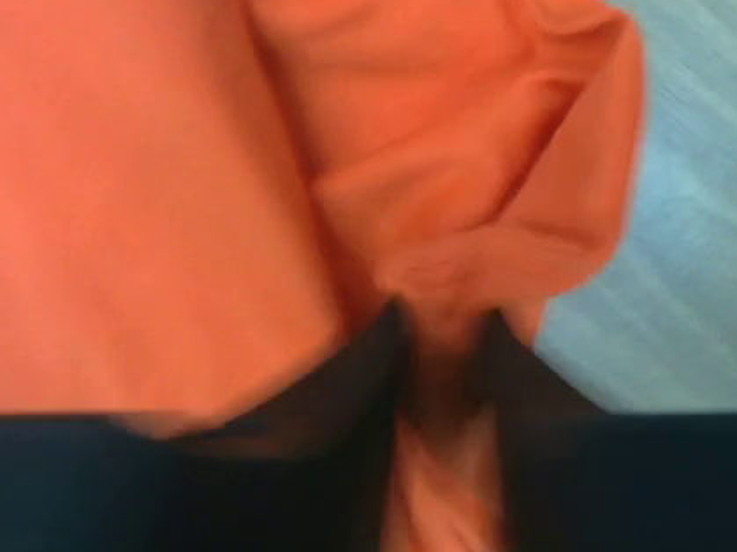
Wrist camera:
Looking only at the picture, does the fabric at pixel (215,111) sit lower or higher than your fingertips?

higher

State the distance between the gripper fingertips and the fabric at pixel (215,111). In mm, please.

about 67 mm

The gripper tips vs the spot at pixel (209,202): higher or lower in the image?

lower

